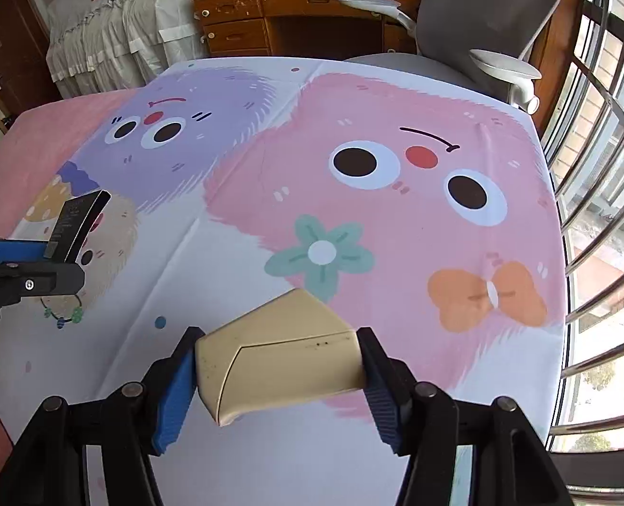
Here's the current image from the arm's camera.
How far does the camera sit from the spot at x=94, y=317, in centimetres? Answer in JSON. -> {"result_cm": 20}
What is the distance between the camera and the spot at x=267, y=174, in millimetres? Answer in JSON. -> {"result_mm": 267}
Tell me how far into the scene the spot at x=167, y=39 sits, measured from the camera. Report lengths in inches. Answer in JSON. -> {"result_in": 40}
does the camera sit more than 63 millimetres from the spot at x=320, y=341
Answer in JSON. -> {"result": true}
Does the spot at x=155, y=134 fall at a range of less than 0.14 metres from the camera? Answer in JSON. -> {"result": false}
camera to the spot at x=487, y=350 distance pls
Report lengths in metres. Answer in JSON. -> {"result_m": 0.18}
